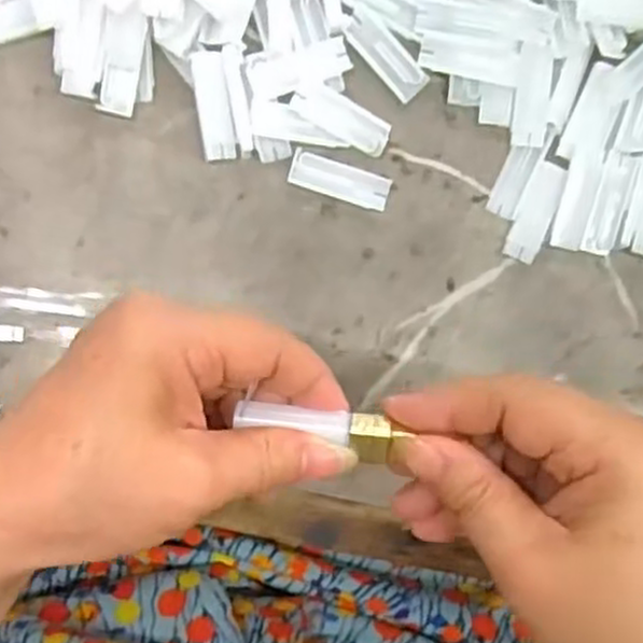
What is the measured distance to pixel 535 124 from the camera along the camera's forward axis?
1.151ft

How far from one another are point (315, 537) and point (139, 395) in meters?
0.126

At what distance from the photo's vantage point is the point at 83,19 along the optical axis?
0.332 metres

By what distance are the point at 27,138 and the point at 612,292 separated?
25.4 cm

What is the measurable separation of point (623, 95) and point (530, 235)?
6.8cm

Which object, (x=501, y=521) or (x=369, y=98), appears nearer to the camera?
(x=501, y=521)

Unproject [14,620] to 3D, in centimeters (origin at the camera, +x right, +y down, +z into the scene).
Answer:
(-14.3, 13.9, 36.2)

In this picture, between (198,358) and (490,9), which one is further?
(490,9)

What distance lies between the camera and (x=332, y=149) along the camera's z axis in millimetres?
348

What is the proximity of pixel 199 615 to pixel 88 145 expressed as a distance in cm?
21.4

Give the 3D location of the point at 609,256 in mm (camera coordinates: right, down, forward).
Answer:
(122, -27, 356)

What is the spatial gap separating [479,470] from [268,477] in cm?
6.5

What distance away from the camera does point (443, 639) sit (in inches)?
15.18

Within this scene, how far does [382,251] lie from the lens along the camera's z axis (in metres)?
0.349

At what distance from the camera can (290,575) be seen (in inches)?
15.38

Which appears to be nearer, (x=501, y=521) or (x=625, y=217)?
(x=501, y=521)

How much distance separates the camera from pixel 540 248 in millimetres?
350

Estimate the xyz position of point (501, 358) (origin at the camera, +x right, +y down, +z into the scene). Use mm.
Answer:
(76, 16, 350)

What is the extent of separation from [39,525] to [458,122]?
0.784 feet

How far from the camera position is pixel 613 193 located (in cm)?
35.4

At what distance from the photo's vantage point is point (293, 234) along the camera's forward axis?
1.139ft
